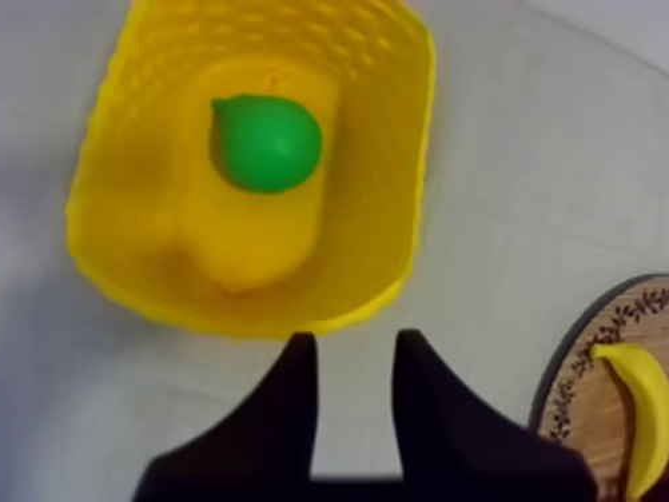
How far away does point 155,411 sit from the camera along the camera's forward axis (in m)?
0.353

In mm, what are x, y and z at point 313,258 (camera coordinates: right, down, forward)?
(-16, 5, 378)

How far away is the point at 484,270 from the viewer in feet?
1.329

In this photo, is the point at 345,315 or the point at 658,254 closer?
the point at 345,315

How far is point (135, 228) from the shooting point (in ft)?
1.069

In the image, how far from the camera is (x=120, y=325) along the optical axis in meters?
0.358

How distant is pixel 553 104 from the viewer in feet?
1.424

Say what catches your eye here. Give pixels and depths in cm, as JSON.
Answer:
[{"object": "pear", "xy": [266, 142], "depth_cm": 34.8}, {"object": "basket", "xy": [114, 214], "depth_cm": 29.4}]

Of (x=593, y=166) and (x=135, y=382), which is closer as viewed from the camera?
(x=135, y=382)

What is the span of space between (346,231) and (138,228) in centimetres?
14.5

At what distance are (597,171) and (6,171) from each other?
0.519 metres

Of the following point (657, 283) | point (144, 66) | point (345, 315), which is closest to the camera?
point (345, 315)

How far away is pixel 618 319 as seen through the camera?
1.309 ft

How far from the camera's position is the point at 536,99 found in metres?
0.432

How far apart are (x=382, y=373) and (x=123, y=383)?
19.5cm

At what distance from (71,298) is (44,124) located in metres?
0.146

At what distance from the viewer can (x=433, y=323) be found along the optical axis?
0.393m

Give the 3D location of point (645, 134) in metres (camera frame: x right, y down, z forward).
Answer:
(0.314, -0.119, 0.446)
